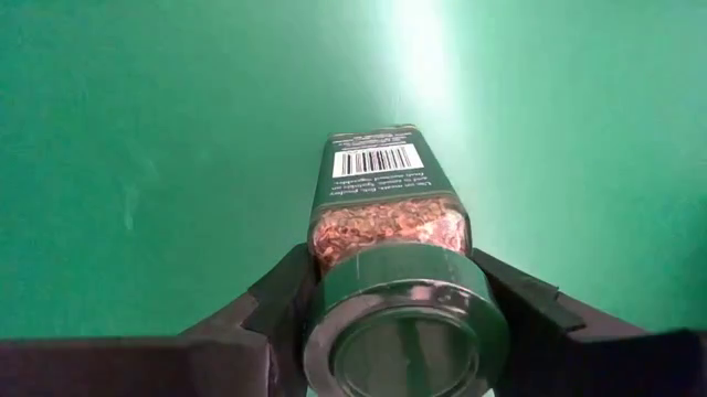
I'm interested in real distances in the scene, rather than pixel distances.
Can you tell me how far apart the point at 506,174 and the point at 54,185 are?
10.52 inches

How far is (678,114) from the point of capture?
19.6 cm

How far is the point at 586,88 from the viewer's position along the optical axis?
0.193 meters

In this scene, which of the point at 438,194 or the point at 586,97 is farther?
the point at 586,97

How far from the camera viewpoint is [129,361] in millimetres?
34

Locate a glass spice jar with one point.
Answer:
[389, 236]

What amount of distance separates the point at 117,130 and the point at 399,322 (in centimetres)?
20.8

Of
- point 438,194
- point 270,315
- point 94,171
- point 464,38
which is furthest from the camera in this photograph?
point 94,171

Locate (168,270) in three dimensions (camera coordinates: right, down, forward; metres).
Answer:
(-0.121, 0.045, 0.227)

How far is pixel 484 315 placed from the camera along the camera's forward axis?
68 millimetres

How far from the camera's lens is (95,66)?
0.193 metres

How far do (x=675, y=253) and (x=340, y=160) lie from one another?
0.227m

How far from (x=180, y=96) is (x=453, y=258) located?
0.185 m

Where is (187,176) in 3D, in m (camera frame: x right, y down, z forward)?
(-0.101, -0.014, 0.210)

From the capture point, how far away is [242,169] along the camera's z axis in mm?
208

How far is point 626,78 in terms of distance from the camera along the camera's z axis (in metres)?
0.192

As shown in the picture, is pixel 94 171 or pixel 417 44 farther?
pixel 94 171

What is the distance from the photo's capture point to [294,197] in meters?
0.213
